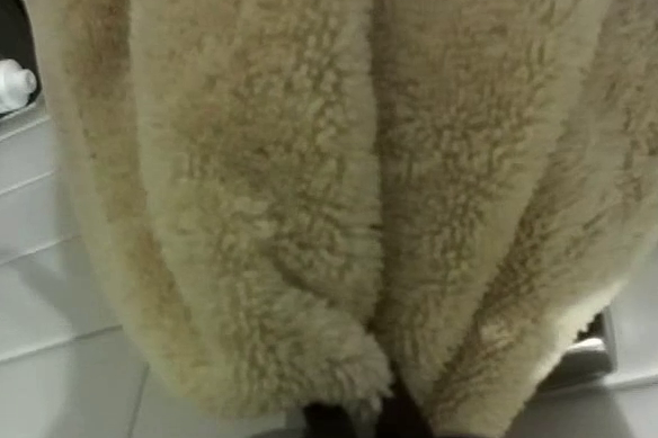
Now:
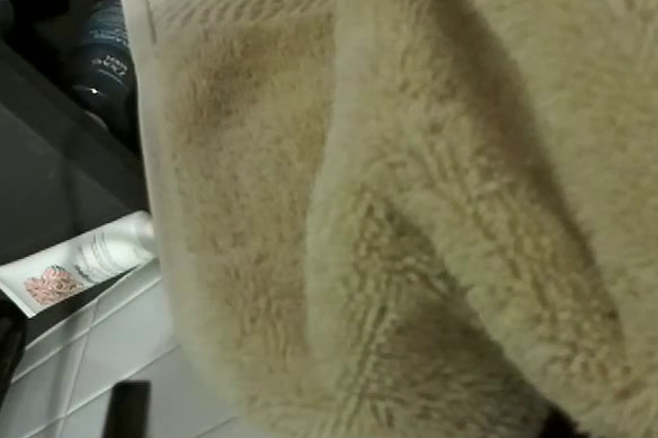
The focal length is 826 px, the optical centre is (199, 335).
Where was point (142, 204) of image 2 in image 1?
[16, 58]
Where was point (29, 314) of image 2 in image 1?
out of view
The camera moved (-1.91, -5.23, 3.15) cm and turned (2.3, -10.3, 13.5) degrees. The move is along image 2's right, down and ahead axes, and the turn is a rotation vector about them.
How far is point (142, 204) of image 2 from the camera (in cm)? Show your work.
Match in image 1: (16, 58)
Lens distortion: small
With the camera's turn undone = (16, 58) rotated by (-2.3, 10.3, -13.5) degrees = (114, 133)
Disparity in y = 133 - 204 = -71 px
Pixels from centre = 133 - 335 = -202 px
Depth = (focal length · move down - pixels from centre · move ahead) / disparity = (826 · (-5.23) - (-202) · 3.15) / (-71) = (-4319.98 - (-636.3)) / (-71) = -3683.68 / (-71) = 51.9 cm
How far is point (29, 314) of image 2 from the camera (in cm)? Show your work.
Match in image 1: out of view, so can't triangulate
Estimated depth ≈ 56.4 cm
